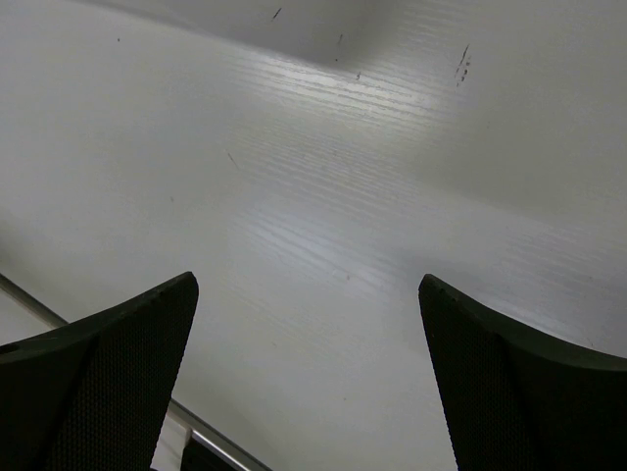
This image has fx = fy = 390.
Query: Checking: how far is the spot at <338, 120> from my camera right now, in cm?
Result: It's about 23.2 cm away.
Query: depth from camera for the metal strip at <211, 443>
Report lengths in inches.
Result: Looks like 14.0 in.
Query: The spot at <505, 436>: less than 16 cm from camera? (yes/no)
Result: yes
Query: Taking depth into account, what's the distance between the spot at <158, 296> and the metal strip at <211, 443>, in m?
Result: I'd say 0.304 m.
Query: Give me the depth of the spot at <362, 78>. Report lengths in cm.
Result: 22.0 cm from the camera.
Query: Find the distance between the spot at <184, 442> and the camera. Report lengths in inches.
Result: About 14.4 in from the camera.
